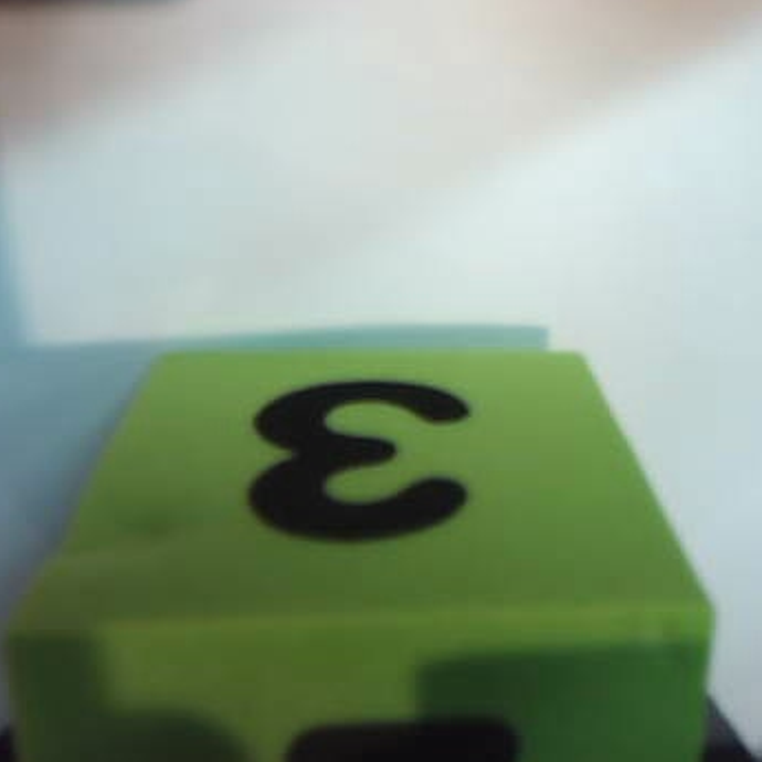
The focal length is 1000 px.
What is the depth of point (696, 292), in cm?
13.1
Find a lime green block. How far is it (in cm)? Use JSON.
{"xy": [347, 568], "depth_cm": 7.6}
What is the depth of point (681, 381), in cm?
13.5
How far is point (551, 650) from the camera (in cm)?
7.2
